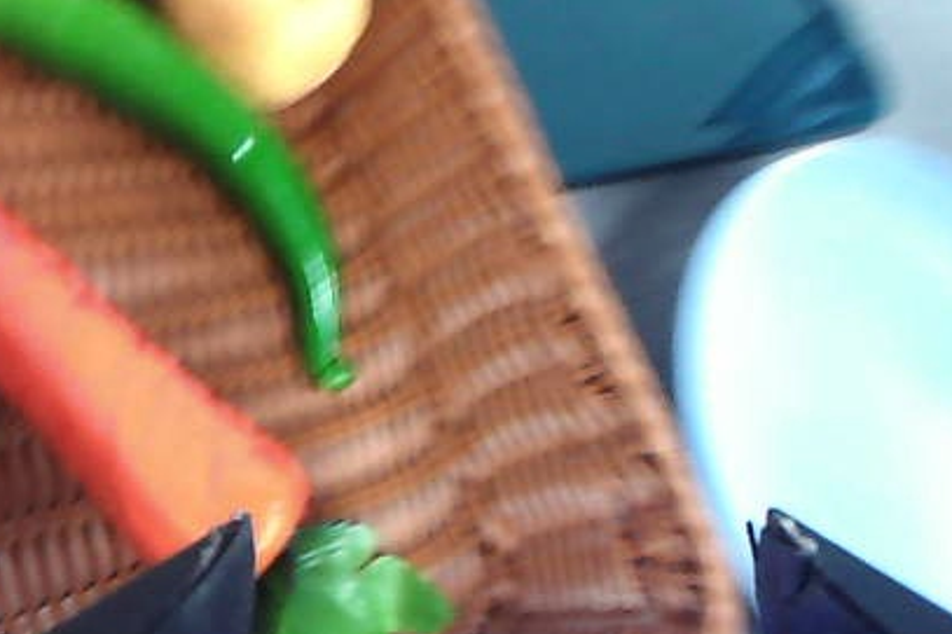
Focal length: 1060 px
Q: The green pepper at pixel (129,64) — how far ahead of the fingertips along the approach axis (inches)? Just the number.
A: 6.6
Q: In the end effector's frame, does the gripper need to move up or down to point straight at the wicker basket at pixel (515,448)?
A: down
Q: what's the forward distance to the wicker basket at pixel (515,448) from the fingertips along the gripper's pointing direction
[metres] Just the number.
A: 0.152
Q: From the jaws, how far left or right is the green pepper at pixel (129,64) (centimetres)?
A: left: 9.8
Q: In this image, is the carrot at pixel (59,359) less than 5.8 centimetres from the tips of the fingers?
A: nope
